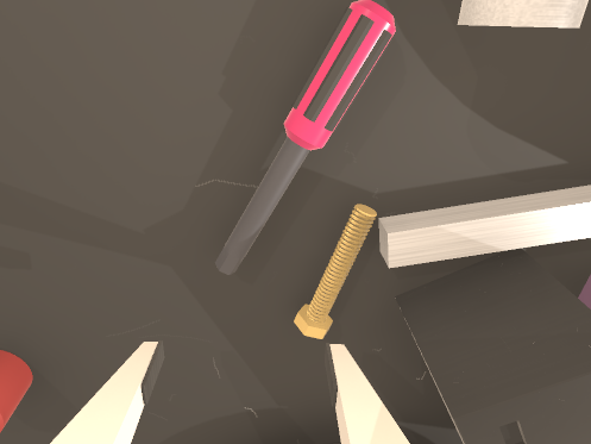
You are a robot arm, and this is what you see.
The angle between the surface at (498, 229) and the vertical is 90°.
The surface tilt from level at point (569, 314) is 90°.
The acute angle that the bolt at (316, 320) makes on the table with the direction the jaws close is 73°.
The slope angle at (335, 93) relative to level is 8°.
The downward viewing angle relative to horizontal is 62°.
